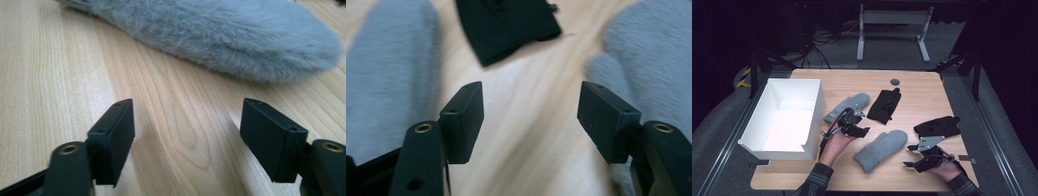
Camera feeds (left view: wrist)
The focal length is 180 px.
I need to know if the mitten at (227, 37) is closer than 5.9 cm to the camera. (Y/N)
N.
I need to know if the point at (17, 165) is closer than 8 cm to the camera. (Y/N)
N.
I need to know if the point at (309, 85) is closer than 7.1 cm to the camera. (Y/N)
N.
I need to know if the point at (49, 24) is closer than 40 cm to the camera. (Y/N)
Y.
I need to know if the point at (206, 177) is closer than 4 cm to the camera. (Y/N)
N.
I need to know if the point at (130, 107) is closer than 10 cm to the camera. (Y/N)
Y.
